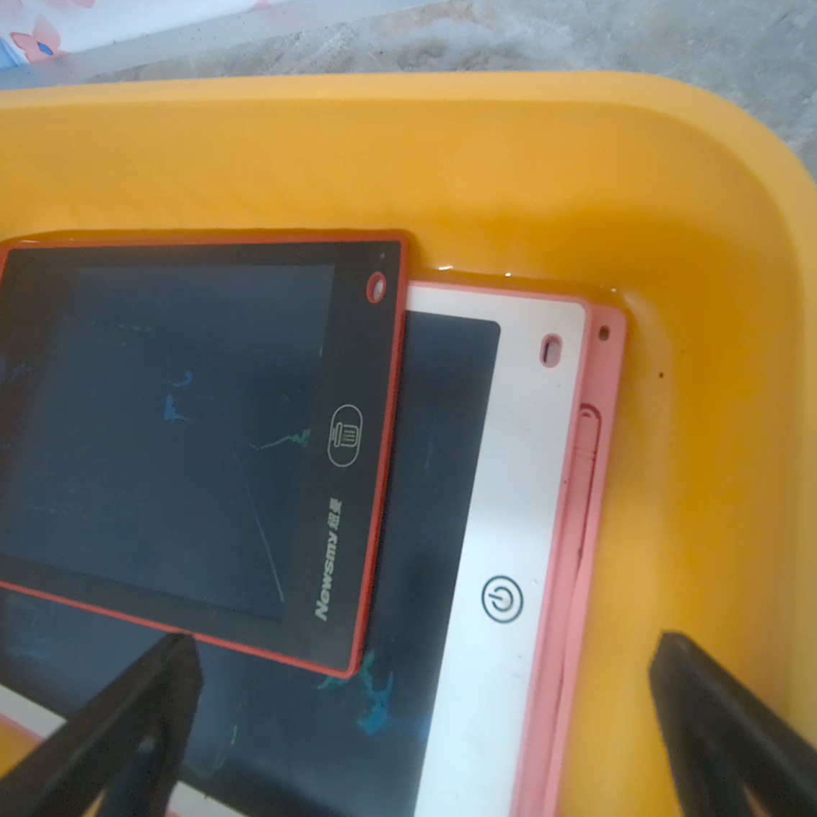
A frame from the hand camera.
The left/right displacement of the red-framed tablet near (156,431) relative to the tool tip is 0.106 m to the left.
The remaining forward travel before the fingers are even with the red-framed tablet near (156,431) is 0.093 m.
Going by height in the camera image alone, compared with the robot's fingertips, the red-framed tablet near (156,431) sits higher.
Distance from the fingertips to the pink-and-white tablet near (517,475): 0.064 m.
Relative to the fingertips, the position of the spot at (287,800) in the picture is lower.
